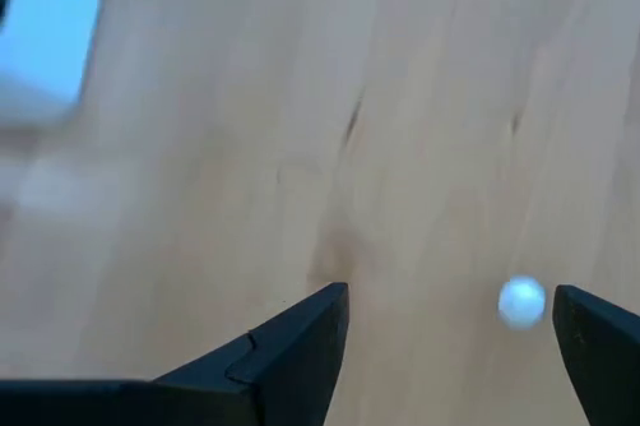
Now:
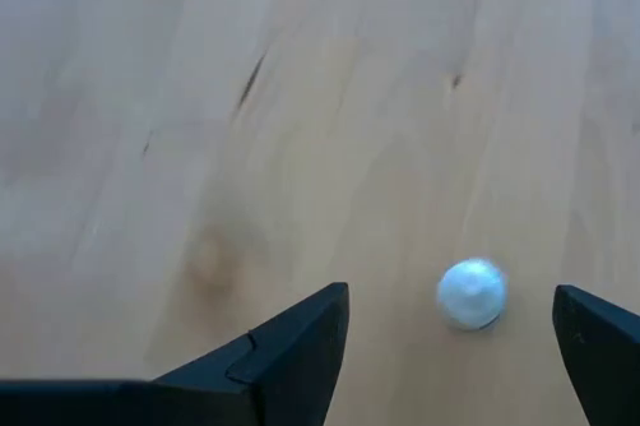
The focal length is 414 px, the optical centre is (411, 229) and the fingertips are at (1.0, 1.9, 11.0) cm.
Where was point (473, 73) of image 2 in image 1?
[528, 120]
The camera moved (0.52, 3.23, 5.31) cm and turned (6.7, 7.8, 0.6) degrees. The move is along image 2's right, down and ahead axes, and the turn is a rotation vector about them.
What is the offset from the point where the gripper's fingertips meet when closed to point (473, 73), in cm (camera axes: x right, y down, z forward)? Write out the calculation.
Same point in image 1: (528, 120)
Lens distortion: small
With the camera's turn undone = (528, 120) rotated by (-6.7, -7.8, -0.6) degrees = (466, 172)
Parallax in y = 172 - 73 = 99 px
Pixels from centre = 172 - 229 = -57 px
Depth = (focal length · move down - pixels from centre · move ahead) / parallax = (414 · 3.23 - (-57) · 5.31) / 99 = (1337.22 - (-302.67)) / 99 = 1639.89 / 99 = 16.6 cm
Right of the camera = (x - centre x) · depth / focal length = (473 - 411) · 16.6 / 414 = 2.5 cm
Down from the camera = (y - centre y) · depth / focal length = (73 - 229) · 16.6 / 414 = -6.3 cm
Offset = (right, down, depth) - fingertips = (2.5, -6.3, 16.6) - (1.0, 1.9, 11.0) = (1.5, -8.2, 5.6) cm
Is that point where the fingertips would close? no
